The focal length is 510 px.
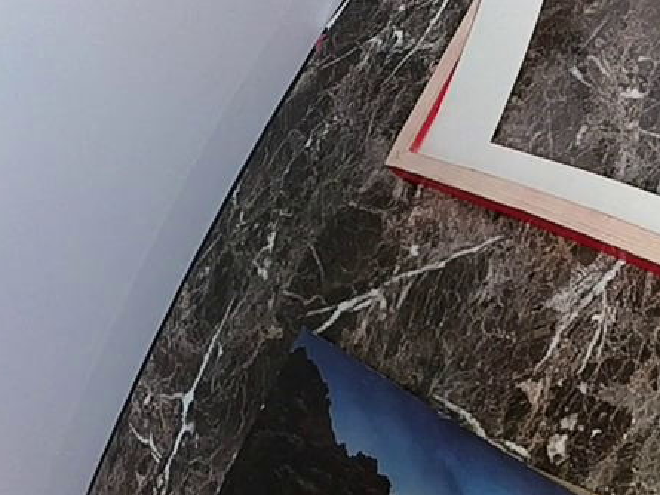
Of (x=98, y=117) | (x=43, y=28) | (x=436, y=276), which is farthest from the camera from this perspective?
(x=98, y=117)

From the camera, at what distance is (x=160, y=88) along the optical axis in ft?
1.48

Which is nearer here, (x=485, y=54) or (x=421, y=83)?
(x=485, y=54)

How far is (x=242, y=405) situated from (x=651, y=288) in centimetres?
30.6

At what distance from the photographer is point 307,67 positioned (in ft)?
1.65

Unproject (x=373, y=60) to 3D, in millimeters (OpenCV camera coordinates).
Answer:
(39, -172, 444)

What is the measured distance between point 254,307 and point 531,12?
33.0 cm

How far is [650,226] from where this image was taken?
249 millimetres

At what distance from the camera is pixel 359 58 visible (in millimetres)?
456

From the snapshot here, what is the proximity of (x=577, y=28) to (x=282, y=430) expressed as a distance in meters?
0.36

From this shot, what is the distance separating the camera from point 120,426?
1.585ft

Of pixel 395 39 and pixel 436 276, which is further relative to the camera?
pixel 395 39

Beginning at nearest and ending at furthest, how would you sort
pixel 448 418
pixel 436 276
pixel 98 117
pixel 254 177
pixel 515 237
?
pixel 448 418 < pixel 515 237 < pixel 436 276 < pixel 98 117 < pixel 254 177

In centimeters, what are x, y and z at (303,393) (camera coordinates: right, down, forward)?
(-1.9, 10.2, 34.7)

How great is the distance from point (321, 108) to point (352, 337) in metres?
0.22

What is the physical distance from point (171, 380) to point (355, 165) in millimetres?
260

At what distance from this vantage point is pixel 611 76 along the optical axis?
294 millimetres

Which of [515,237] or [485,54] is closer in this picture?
[515,237]

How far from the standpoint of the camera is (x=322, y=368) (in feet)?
1.13

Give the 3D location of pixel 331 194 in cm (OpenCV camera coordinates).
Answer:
(0.1, -4.3, 41.1)

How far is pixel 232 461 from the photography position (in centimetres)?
37.5

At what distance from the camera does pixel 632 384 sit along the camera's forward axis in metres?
0.23
